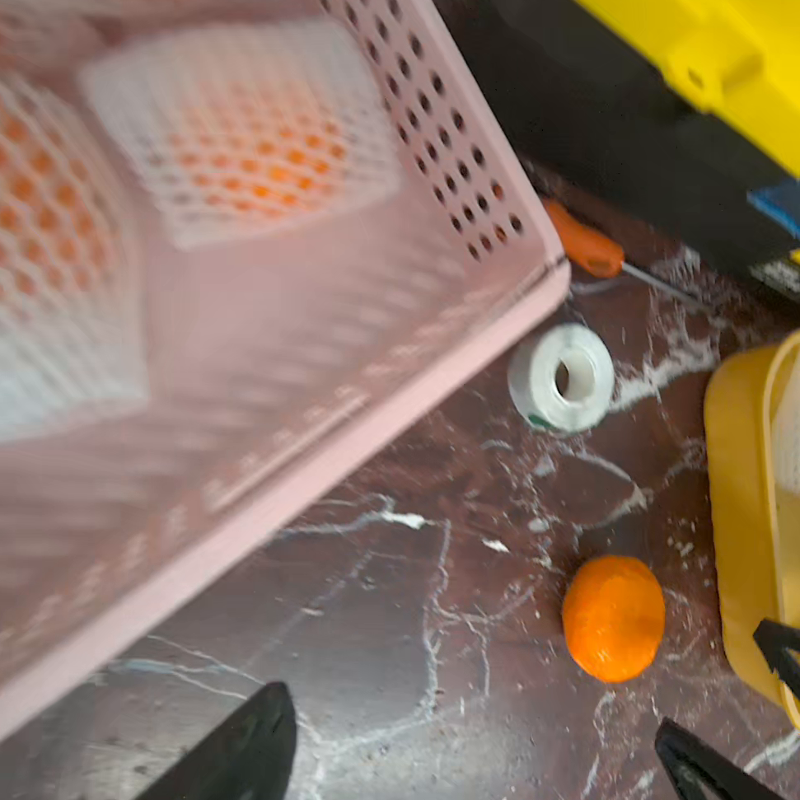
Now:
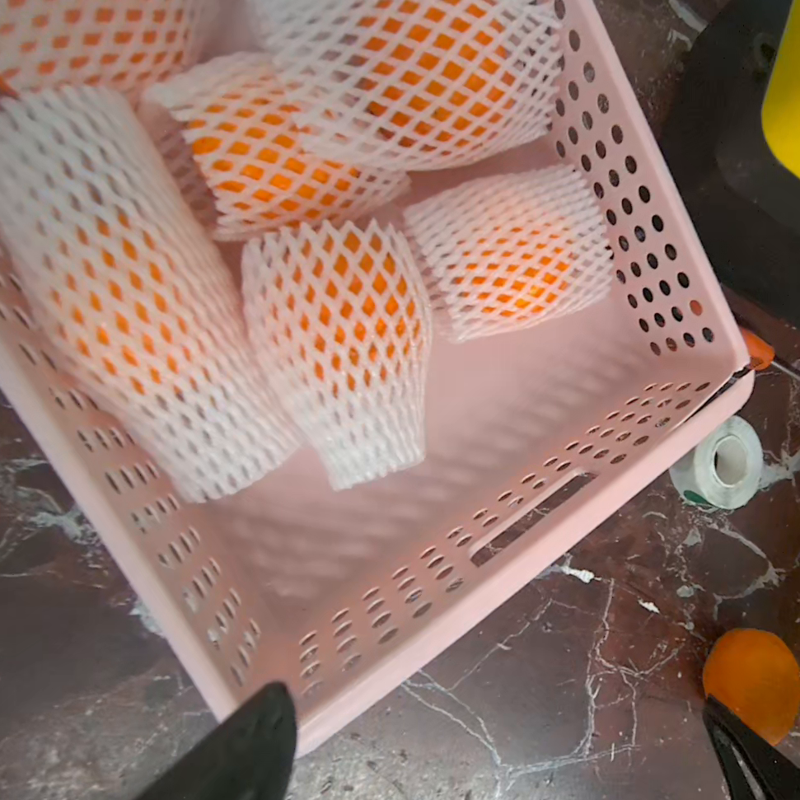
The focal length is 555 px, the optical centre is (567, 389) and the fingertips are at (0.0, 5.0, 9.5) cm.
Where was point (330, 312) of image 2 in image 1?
out of view
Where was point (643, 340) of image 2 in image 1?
[460, 242]
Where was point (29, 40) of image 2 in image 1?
out of view
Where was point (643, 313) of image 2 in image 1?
[451, 208]
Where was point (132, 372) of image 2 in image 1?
out of view
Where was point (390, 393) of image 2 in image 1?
[43, 310]
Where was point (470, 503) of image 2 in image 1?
[240, 449]
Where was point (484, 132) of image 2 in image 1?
out of view
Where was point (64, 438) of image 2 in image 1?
out of view
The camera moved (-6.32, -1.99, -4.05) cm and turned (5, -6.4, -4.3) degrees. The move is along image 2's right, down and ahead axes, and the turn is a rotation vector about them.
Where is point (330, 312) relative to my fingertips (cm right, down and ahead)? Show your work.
In image 1: out of view, so can't triangulate
Depth ≈ 20.9 cm
Right of the camera ≈ -9.0 cm
Down from the camera ≈ -2.7 cm
From the fingertips = (right, down, depth) − fingertips = (-9.0, -2.7, 20.9) − (0.0, 5.0, 9.5) = (-9.0, -7.7, 11.4) cm
If I closed now, would that point be between the fingertips? no
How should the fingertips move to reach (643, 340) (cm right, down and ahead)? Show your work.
In image 1: (460, 242)
Lens distortion: small
With the camera's turn undone = (460, 242) rotated by (-5, 6.4, 4.3) degrees = (534, 289)
Shift in x = 534 − 643 = -109 px
Pixels from centre = 534 − 567 = -33 px
Depth = (focal length × move right − pixels from centre × move ahead) / shift = (555 × (-6.32) − (-33) × (-4.05)) / (-109) = (-3507.6 − 133.65) / (-109) = -3641.25 / (-109) = 33.4 cm
Right of the camera ≈ 4.6 cm
Down from the camera ≈ -2.8 cm
From the fingertips = (right, down, depth) − fingertips = (4.6, -2.8, 33.4) − (0.0, 5.0, 9.5) = (4.6, -7.8, 23.9) cm
If I closed now, would that point be between the fingertips? no
